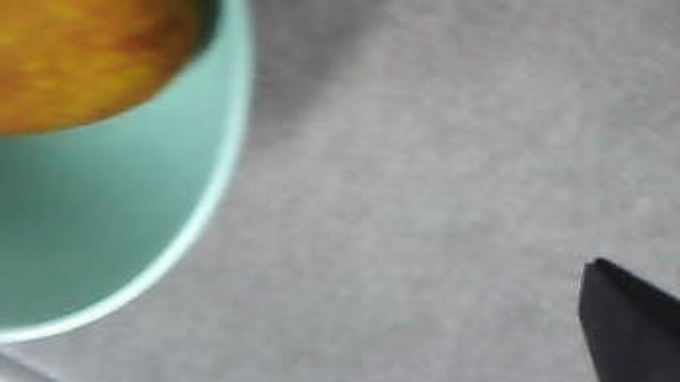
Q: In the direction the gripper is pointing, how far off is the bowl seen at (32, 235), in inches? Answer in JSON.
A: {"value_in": 2.9}
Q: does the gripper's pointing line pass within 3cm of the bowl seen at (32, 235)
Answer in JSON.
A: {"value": false}
